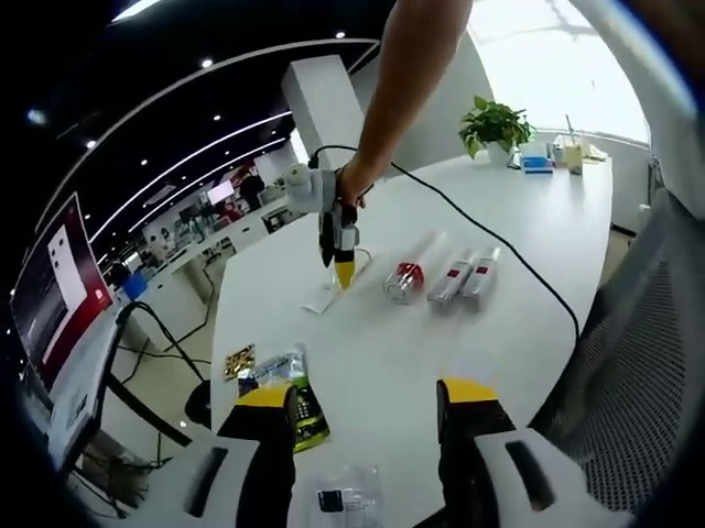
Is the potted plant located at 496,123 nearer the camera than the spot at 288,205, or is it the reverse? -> The spot at 288,205 is the nearer one.
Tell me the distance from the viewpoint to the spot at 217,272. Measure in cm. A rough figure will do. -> Its depth is about 383 cm.
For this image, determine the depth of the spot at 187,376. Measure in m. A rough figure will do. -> It's about 1.47 m away.
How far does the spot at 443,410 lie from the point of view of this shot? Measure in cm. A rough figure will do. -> Maybe 8 cm.
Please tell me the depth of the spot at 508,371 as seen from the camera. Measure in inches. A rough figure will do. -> It's about 7 in away.
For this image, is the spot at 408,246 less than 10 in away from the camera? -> no
